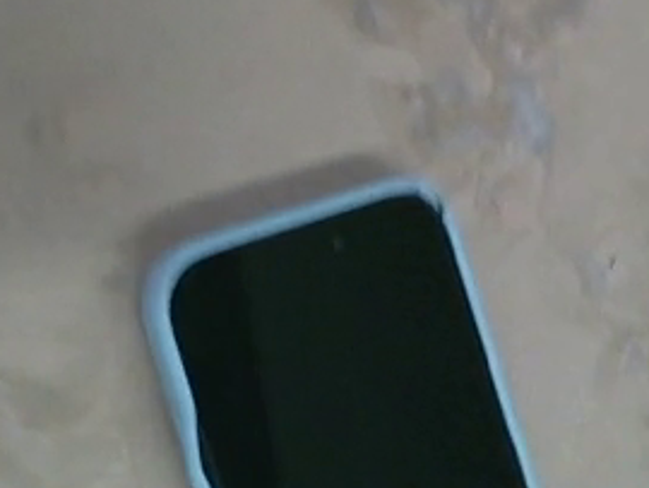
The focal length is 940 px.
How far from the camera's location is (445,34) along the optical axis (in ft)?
0.779

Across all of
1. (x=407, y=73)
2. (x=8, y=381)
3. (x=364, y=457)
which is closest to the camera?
(x=8, y=381)

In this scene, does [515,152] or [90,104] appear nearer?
[90,104]

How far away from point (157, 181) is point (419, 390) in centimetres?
7.4

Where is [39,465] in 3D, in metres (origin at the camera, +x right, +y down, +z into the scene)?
(-0.057, 0.044, 0.187)

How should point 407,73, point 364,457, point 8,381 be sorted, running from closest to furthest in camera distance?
point 8,381
point 364,457
point 407,73

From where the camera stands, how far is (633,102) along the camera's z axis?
26.4cm

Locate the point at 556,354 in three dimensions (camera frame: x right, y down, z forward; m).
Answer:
(0.060, 0.028, 0.246)

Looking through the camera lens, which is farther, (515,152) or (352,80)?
(515,152)

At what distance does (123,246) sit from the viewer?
198 mm

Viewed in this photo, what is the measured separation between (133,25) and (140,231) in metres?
0.045

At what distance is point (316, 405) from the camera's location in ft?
0.663

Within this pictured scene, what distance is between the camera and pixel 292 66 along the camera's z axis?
0.715 ft

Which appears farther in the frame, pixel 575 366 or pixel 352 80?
pixel 575 366

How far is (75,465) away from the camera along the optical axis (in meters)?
0.190

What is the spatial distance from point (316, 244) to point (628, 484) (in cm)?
11.5

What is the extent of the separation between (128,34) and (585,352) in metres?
0.142

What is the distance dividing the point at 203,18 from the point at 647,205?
13.5cm

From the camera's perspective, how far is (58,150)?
0.632 ft

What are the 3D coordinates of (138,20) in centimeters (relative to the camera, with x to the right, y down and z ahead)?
(-4.1, -4.9, 20.2)

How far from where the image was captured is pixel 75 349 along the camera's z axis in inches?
7.54

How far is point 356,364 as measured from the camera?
0.679 feet
